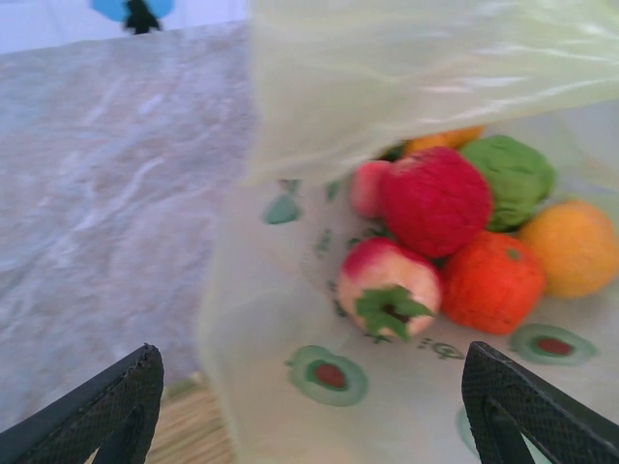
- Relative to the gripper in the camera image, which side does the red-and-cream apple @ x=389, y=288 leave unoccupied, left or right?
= left
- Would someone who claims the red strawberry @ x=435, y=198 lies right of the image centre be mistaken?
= no
